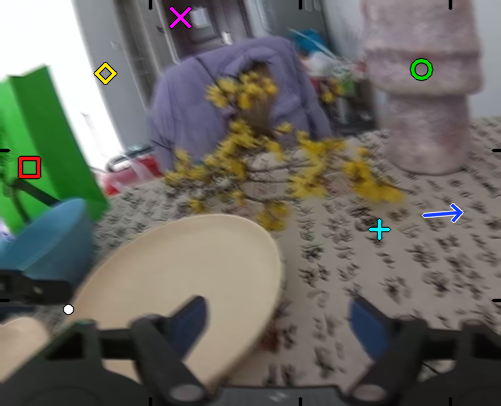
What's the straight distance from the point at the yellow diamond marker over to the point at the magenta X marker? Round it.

approx. 221 centimeters

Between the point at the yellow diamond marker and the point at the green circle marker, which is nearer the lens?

the point at the green circle marker

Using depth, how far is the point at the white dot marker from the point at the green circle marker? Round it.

approx. 44 centimeters

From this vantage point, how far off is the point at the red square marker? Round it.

approx. 36 centimeters

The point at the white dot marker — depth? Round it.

approx. 29 centimeters

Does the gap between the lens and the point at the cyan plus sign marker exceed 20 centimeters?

yes

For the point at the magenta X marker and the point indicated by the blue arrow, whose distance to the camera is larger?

the point at the magenta X marker

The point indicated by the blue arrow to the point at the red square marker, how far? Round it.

approx. 53 centimeters

